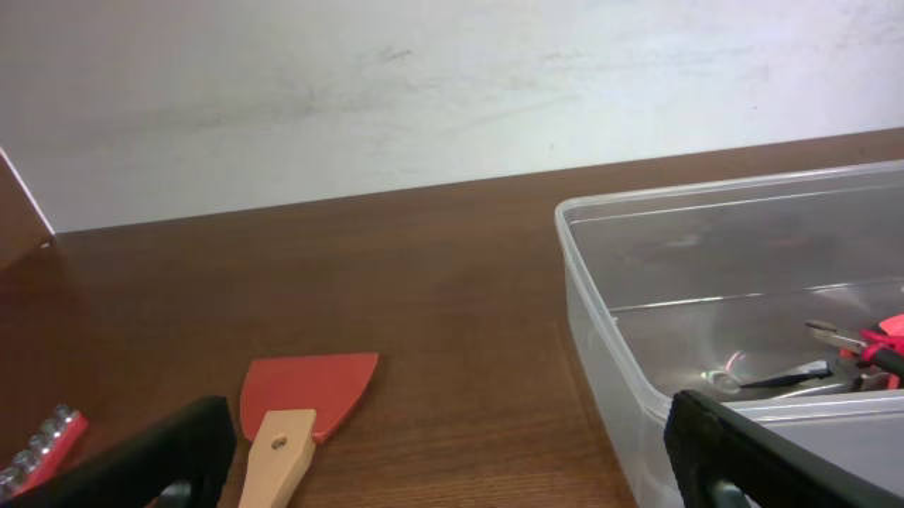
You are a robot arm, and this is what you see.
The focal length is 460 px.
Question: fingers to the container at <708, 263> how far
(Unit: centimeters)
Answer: 31.8cm

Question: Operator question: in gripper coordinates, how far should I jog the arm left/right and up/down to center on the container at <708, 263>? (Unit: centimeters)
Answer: 19.3cm right, 8.5cm down

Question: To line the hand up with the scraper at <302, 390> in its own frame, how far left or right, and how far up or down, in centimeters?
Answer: 10.3cm left, 14.8cm down

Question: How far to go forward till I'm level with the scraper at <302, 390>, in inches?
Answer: 6.7in

